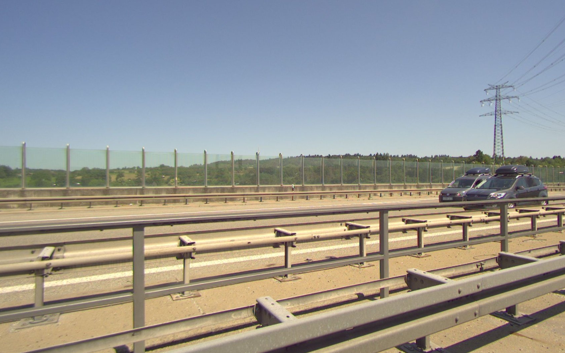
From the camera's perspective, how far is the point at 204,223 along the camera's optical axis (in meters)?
11.1

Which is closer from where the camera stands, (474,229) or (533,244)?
(533,244)

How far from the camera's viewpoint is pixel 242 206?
19276 millimetres

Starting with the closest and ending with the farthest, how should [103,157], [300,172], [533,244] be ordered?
1. [533,244]
2. [103,157]
3. [300,172]

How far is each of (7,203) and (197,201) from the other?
9.85 m

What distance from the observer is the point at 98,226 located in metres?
11.1

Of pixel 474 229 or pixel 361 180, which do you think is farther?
pixel 361 180

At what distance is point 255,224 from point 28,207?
1444 cm

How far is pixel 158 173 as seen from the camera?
22126 millimetres

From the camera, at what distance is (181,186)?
22507mm

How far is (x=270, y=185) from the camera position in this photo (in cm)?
2565

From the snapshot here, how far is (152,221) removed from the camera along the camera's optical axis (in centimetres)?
1214

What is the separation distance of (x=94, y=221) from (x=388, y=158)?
26153 mm

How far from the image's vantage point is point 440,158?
35.5m

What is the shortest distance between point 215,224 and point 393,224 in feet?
23.8

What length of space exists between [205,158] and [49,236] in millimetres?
14648

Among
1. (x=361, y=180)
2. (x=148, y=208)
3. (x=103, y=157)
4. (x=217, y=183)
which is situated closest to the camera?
(x=148, y=208)

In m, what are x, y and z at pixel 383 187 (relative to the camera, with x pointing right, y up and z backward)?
(9.32, -1.01, -29.70)

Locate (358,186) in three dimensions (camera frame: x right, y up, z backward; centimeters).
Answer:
(701, -91, -2982)

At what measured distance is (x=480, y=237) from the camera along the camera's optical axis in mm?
7197

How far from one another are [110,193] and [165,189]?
3.40 m

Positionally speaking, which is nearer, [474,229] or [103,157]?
[474,229]

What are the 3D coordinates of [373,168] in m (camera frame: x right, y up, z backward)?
(8.72, 0.74, -30.81)
